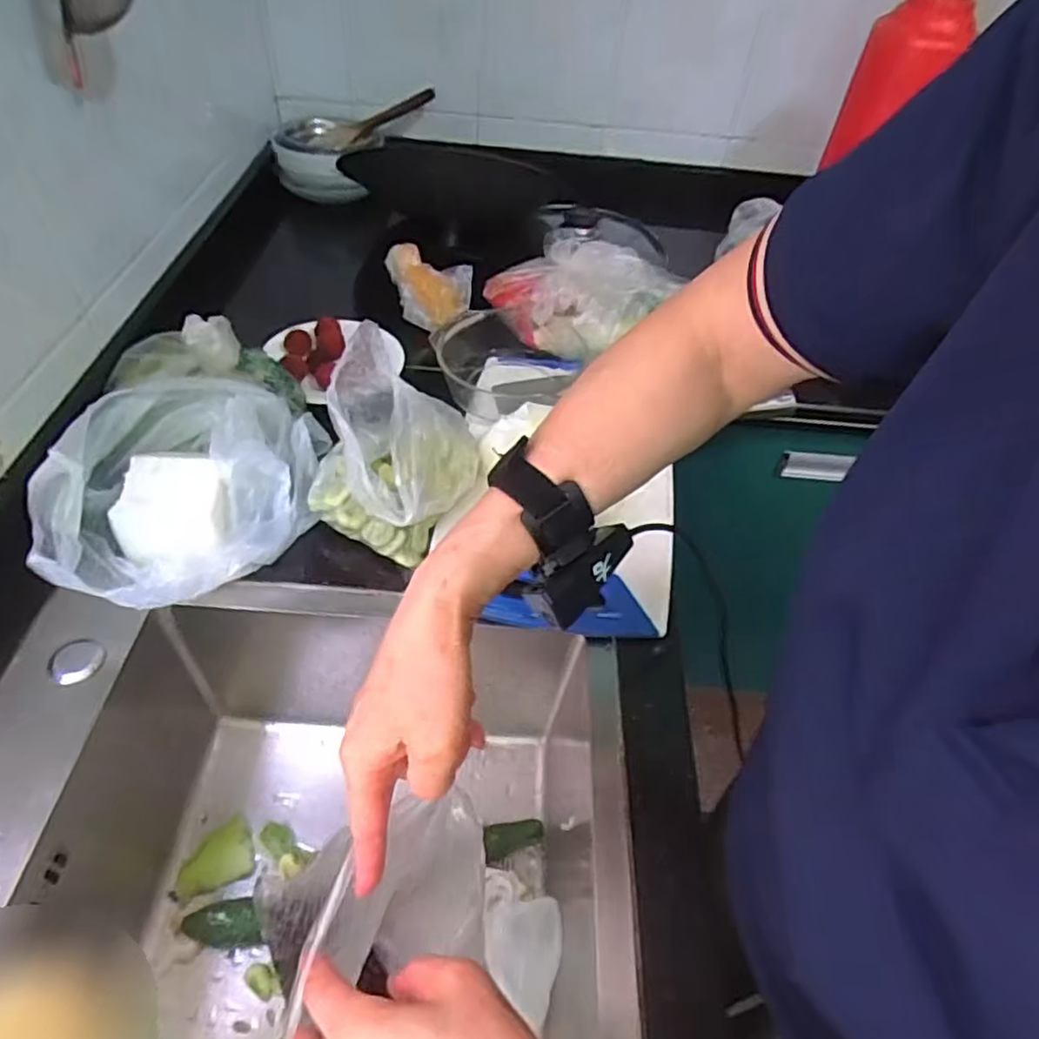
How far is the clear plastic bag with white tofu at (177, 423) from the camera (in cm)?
54.8
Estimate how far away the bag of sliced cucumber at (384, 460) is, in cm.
56.2
